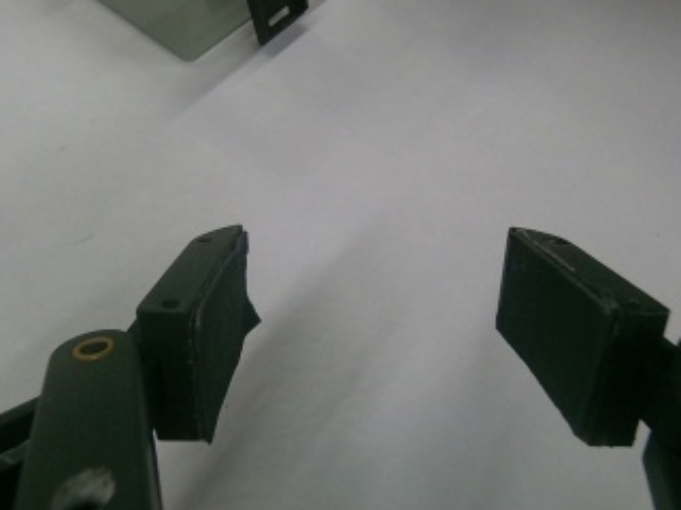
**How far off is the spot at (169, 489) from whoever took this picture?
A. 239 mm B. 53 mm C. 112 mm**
C.

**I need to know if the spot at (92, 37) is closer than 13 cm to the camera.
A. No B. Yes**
A.

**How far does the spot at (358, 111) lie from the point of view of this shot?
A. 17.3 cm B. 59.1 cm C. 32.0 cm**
A.

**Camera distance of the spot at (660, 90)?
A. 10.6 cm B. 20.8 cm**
B.

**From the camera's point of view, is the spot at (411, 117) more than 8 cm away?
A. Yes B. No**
A.

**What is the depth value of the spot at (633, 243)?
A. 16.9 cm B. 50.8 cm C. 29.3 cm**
A.

